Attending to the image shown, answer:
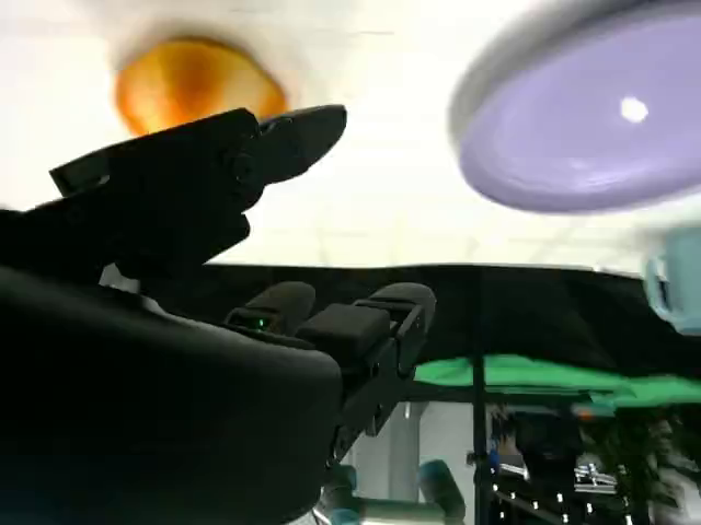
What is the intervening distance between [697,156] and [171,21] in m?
0.357

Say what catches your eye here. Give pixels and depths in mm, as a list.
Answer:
- bread (192, 80): 238 mm

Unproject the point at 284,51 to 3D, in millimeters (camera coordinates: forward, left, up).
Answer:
(231, 36, 117)

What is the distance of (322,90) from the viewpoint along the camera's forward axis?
0.839ft

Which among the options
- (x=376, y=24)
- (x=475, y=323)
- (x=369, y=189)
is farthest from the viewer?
(x=475, y=323)

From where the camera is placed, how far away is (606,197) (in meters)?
0.350

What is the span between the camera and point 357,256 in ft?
1.601

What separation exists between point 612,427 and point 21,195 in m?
4.069

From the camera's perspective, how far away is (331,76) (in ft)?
0.803

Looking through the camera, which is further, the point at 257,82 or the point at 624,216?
the point at 624,216

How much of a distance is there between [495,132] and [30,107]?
308mm

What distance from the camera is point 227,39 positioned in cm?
22.6

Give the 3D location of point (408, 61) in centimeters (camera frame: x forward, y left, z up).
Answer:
(23.5, -3.1, 11.3)

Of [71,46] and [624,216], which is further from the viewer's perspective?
[624,216]

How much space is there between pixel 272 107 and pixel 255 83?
0.057 feet

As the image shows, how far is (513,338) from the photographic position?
846 mm

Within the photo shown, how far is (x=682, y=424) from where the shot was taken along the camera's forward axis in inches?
126.20

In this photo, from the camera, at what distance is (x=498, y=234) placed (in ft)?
1.404
